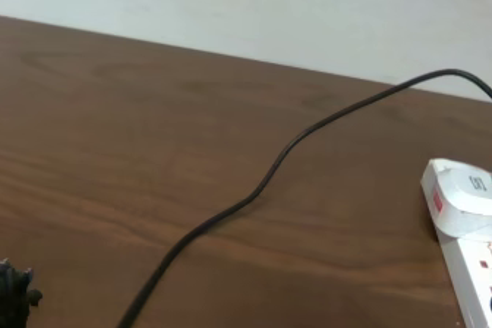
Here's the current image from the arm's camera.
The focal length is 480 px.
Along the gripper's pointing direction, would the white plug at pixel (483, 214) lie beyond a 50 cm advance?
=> No
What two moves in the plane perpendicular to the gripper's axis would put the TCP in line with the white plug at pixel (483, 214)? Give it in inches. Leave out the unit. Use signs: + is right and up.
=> 6.1, -4.3
